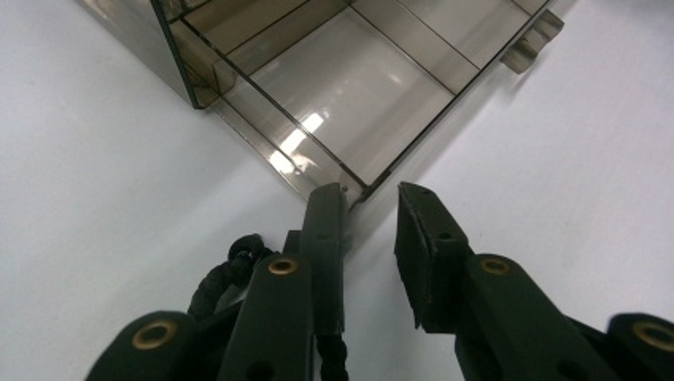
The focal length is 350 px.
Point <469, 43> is 0.0 inches above the table.
